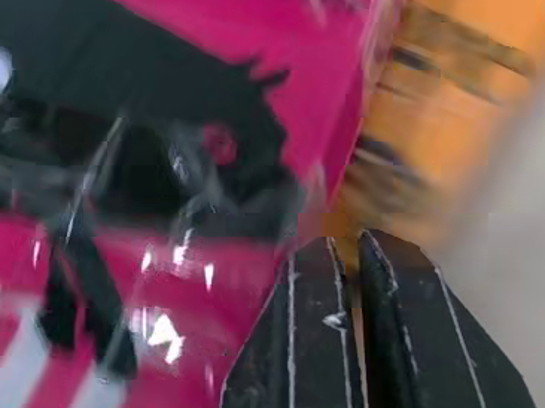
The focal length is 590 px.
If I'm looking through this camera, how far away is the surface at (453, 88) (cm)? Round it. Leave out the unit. 15
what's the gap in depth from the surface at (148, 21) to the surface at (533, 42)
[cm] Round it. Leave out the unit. 3
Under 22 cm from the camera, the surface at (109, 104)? yes
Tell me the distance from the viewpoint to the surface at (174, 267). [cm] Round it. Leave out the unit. 10
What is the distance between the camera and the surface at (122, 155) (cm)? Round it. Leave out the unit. 11
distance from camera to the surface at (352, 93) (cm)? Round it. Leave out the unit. 12
